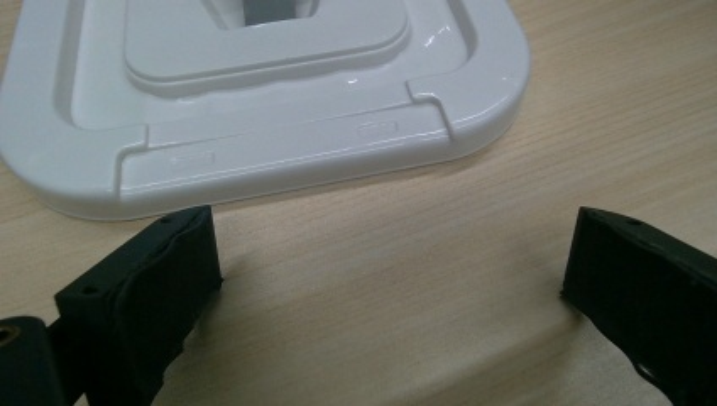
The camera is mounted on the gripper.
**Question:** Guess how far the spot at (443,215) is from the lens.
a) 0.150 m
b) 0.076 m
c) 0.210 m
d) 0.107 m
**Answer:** d

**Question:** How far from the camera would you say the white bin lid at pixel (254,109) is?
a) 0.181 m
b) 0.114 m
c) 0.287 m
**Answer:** b

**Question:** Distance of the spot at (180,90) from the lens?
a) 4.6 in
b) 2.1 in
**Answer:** a

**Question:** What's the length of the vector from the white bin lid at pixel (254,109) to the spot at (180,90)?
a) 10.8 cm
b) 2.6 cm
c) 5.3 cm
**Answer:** b

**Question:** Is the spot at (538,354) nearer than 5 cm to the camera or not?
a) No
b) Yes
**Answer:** a

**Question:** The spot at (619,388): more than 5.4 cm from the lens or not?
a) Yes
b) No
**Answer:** a

